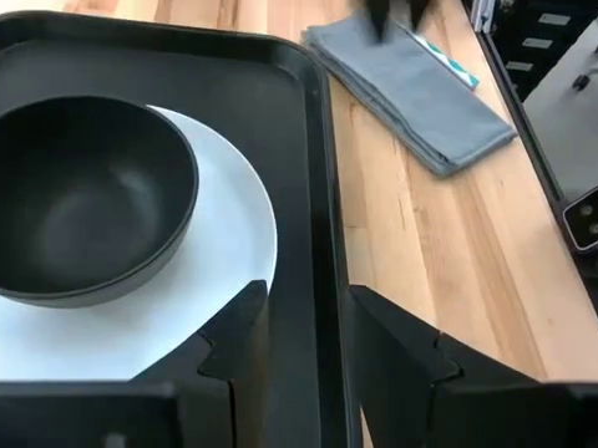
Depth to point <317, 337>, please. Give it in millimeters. 286 mm, roughly.
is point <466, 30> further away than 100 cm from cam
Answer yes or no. No
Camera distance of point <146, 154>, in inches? Close to 11.6 in.
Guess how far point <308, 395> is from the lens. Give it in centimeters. Roughly 26.6 cm.
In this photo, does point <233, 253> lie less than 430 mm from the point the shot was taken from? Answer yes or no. Yes
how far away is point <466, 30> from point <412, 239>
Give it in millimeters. ~345 mm
